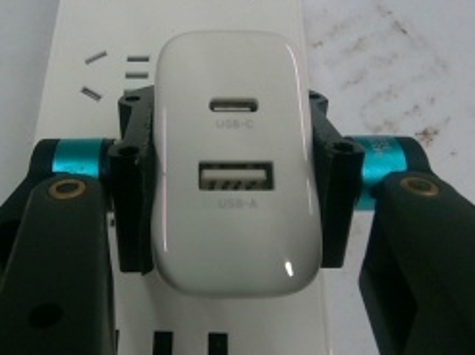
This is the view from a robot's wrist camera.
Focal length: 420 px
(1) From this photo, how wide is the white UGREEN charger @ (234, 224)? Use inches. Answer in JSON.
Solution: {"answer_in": 1.2}
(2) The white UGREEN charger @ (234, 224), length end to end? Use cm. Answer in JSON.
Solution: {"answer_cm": 5.7}
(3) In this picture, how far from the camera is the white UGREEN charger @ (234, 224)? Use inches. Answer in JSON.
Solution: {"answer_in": 3.3}
